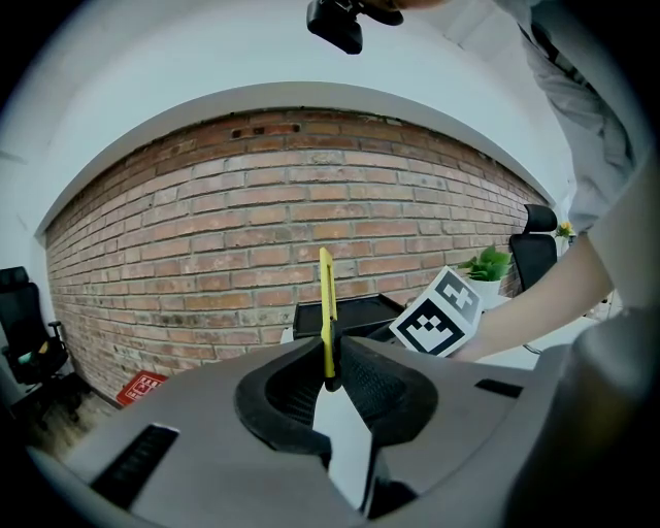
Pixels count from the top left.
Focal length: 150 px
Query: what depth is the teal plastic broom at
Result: not in this picture
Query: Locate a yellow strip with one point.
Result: column 326, row 300
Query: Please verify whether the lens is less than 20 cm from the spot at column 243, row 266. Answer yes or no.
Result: no
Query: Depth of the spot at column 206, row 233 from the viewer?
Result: 39.0 cm
